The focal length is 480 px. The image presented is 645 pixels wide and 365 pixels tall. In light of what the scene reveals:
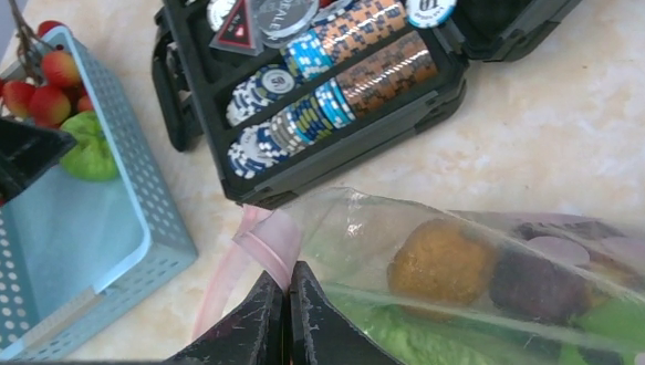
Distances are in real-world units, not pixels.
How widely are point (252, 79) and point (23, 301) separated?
1.064 feet

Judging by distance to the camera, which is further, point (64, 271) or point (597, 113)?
point (64, 271)

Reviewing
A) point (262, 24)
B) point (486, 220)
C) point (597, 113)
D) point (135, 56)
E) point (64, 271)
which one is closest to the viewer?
point (486, 220)

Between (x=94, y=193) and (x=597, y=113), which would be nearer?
(x=597, y=113)

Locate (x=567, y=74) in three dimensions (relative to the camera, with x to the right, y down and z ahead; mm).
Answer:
(189, -83, 381)

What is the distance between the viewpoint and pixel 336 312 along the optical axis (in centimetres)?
10.0

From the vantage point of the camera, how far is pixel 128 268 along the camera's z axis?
35.9cm

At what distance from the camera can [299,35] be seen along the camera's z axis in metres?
0.405

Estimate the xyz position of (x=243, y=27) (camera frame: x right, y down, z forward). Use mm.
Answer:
(-72, -140, 437)

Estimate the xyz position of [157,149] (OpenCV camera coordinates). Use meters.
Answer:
(-0.173, -0.034, 0.496)

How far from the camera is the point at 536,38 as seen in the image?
33.9cm

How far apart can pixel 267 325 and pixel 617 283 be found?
26.1cm

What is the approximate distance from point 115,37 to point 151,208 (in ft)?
0.970

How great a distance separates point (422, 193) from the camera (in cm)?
38.8

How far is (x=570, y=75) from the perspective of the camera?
37.9cm

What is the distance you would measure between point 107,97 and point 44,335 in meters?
0.236

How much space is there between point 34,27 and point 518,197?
65.6cm

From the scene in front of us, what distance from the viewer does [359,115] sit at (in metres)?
0.369

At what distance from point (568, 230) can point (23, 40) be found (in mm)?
529

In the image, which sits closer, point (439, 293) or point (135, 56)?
point (439, 293)

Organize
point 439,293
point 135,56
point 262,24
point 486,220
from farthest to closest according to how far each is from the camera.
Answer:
1. point 135,56
2. point 262,24
3. point 486,220
4. point 439,293

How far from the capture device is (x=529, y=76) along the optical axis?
39.0 cm

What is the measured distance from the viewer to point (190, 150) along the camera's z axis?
0.481 m
